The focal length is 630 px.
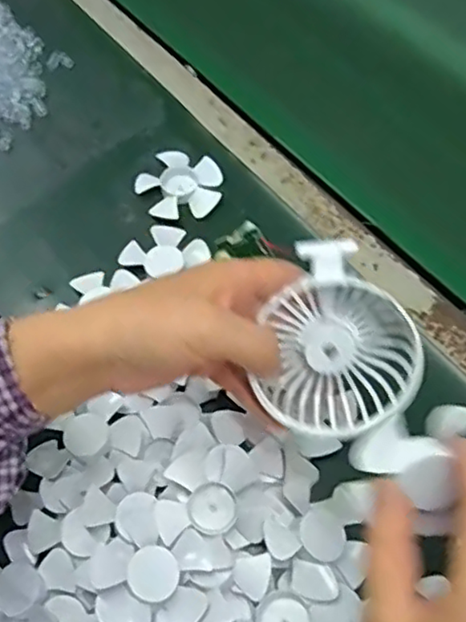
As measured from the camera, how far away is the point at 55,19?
25.92 inches

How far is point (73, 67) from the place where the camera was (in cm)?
62.9

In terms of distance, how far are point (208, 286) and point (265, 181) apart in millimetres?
260

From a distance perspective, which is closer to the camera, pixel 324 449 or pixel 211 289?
pixel 211 289

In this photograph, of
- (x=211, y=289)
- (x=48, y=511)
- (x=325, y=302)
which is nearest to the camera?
(x=211, y=289)

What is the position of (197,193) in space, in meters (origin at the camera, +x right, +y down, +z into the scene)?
(-0.031, -0.102, 0.544)

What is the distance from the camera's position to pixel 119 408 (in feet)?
1.467

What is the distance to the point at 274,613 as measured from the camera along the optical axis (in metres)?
0.387

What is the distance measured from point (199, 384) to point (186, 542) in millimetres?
114

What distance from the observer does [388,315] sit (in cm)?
36.4

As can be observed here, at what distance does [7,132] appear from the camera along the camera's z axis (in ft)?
1.914

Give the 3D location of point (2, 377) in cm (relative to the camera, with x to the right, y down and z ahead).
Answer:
(-11.9, 3.4, 31.6)

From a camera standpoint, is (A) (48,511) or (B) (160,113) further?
(B) (160,113)

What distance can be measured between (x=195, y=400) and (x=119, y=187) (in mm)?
210

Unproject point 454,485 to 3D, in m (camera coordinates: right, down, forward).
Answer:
(0.096, 0.076, 0.281)

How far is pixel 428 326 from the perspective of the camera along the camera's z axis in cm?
49.7

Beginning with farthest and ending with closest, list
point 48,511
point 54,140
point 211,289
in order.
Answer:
point 54,140
point 48,511
point 211,289

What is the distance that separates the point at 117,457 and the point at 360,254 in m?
0.256

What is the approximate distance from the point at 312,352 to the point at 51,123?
37.5 centimetres

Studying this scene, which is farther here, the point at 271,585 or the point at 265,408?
the point at 271,585

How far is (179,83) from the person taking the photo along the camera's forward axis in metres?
0.612

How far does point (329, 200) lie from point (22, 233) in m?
0.268

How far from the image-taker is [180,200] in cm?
54.0
